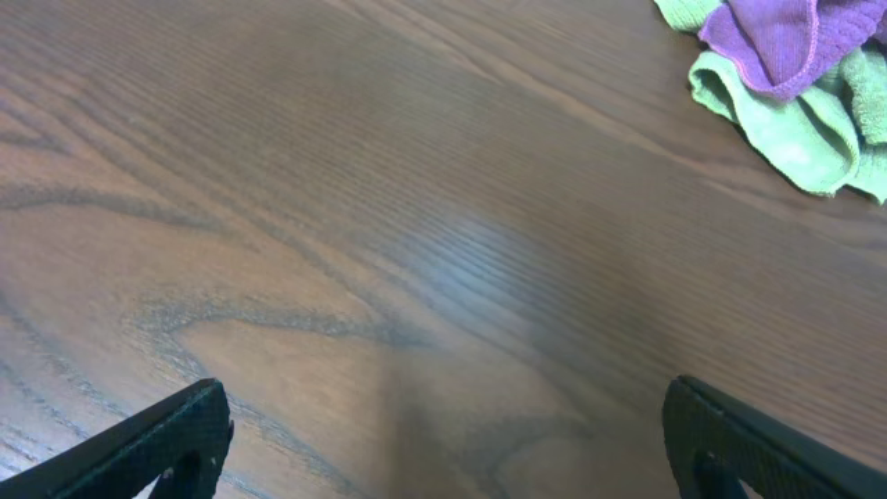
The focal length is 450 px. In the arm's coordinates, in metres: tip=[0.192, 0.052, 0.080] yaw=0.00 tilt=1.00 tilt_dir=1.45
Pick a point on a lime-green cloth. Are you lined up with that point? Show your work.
Lime-green cloth: at (826, 151)
Spot straight below the gripper: (395, 463)
Gap right in the picture: about 0.282 m
Gap up in the picture: about 0.198 m
Picture right, in the arm's axes = (cos(yaw), sin(yaw)) = (cos(0.00), sin(0.00)) = (1.000, 0.000)
Picture up, in the arm's axes = (-sin(yaw), cos(yaw)) = (0.000, 1.000)
Move = gap right * picture right + gap up * picture up = 0.282 * (1.000, 0.000) + 0.198 * (0.000, 1.000) = (0.282, 0.198) m
New position = tip + move = (0.192, 0.052) + (0.282, 0.198) = (0.474, 0.250) m
Distance to move = sqrt(0.282^2 + 0.198^2) = 0.345 m
Lined up (within 0.02 m)? 0.345 >= 0.02, so no
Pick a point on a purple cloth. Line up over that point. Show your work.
Purple cloth: at (783, 39)
Spot straight below the gripper: (395, 463)
Gap right in the picture: about 0.237 m
Gap up in the picture: about 0.253 m
Picture right, in the arm's axes = (cos(yaw), sin(yaw)) = (cos(0.00), sin(0.00)) = (1.000, 0.000)
Picture up, in the arm's axes = (-sin(yaw), cos(yaw)) = (0.000, 1.000)
Move = gap right * picture right + gap up * picture up = 0.237 * (1.000, 0.000) + 0.253 * (0.000, 1.000) = (0.237, 0.253) m
New position = tip + move = (0.192, 0.052) + (0.237, 0.253) = (0.429, 0.305) m
Distance to move = sqrt(0.237^2 + 0.253^2) = 0.347 m
Lined up before moving (within 0.02 m)? 0.347 >= 0.02, so no
